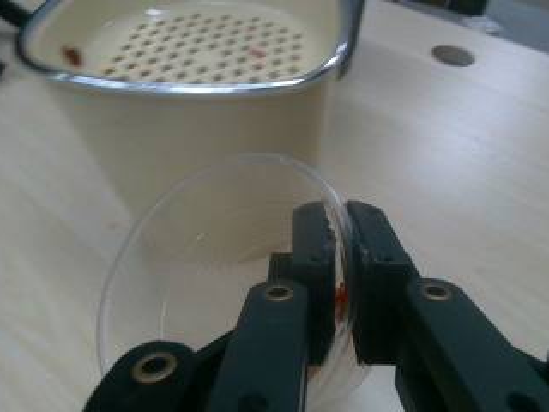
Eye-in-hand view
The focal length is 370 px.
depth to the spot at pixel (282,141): 165 mm
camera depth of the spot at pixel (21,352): 209 mm
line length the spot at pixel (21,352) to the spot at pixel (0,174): 150 mm
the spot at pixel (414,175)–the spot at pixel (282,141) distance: 165 mm
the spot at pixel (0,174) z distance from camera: 293 mm
